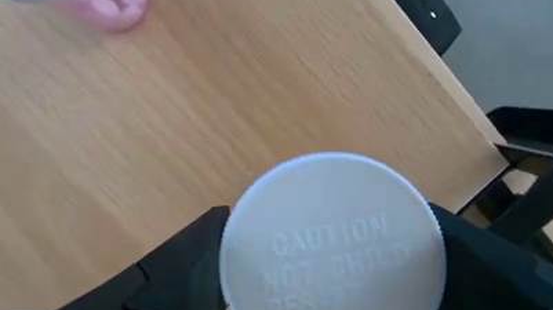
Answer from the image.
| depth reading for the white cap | 89 millimeters |
